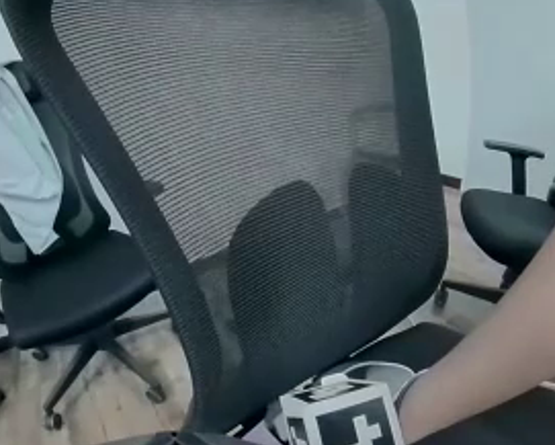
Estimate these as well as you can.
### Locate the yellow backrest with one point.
no yellow backrest visible

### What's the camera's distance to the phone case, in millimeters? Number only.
no phone case visible

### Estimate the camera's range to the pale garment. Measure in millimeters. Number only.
754

